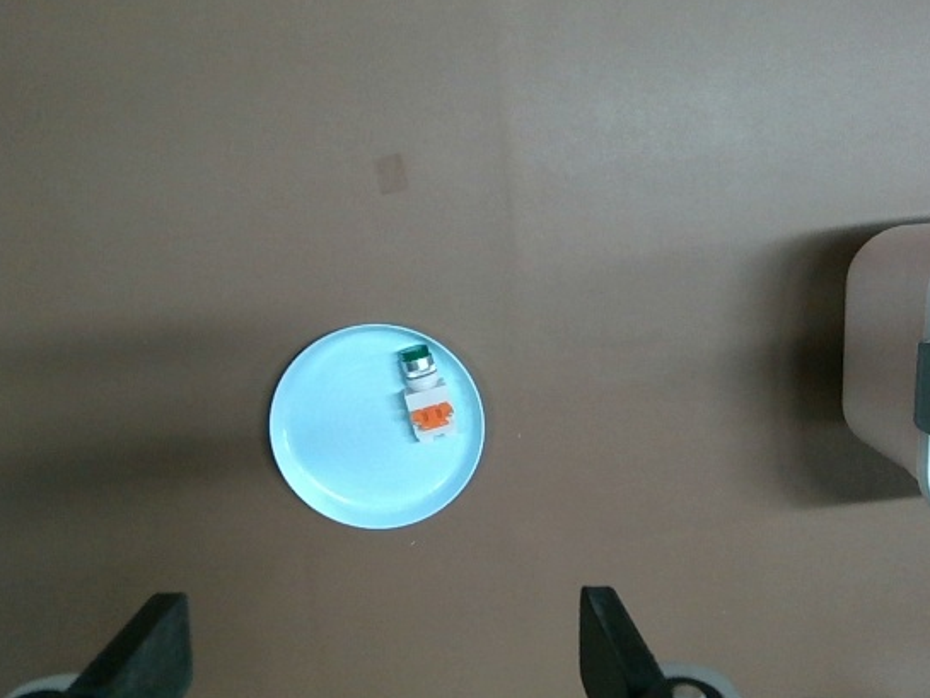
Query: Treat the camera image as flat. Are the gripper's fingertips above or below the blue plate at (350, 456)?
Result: In the camera image, the gripper's fingertips are below the blue plate at (350, 456).
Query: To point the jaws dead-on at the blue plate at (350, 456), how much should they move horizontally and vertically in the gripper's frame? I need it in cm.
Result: The sideways and vertical offset from the gripper's axis to the blue plate at (350, 456) is 6.1cm left and 6.5cm down.
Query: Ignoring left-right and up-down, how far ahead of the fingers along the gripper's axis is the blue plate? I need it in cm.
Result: Measured along the approach axis, the fingertips are short of the blue plate by 41.7cm.
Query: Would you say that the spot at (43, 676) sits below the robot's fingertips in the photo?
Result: Yes.
